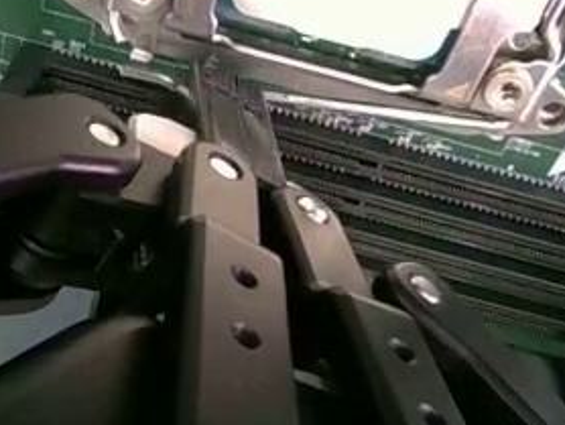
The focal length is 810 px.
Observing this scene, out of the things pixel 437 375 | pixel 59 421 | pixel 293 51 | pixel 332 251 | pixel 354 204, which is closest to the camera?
pixel 59 421

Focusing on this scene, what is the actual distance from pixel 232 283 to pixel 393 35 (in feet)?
0.233

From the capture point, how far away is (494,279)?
18.6 centimetres

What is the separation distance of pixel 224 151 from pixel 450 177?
0.208 ft

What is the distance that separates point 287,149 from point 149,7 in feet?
0.138

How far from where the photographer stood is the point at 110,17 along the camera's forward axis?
0.483 feet

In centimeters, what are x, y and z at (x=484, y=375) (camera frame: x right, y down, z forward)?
(2.6, 2.1, 11.1)

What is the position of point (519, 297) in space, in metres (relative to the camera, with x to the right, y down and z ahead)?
(0.051, 0.019, 0.189)

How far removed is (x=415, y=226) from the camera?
0.178m

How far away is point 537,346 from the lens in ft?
0.660

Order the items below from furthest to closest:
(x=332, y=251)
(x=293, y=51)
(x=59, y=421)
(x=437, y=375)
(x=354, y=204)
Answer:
1. (x=354, y=204)
2. (x=293, y=51)
3. (x=332, y=251)
4. (x=437, y=375)
5. (x=59, y=421)

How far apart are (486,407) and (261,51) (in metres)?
0.074

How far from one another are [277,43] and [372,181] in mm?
38

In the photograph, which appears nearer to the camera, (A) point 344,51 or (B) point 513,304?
(A) point 344,51

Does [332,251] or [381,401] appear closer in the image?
[381,401]

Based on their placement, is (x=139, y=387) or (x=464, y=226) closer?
(x=139, y=387)

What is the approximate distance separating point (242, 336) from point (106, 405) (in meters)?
0.017

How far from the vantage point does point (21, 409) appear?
2.77 inches

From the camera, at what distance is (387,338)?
0.100 m

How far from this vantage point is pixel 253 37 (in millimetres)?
151

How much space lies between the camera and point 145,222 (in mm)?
111

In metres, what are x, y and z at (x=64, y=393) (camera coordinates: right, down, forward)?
(-0.021, 0.017, 0.075)

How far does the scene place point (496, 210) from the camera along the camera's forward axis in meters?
0.177
